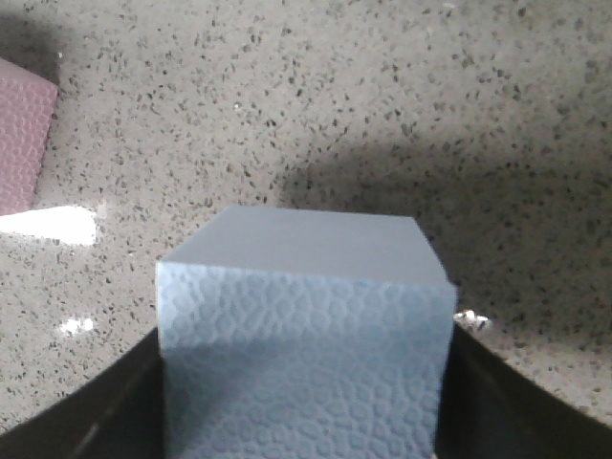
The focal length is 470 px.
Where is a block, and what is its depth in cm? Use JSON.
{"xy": [307, 319], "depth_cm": 9.5}
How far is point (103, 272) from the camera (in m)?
0.205
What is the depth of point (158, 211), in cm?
19.2
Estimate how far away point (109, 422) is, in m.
0.071
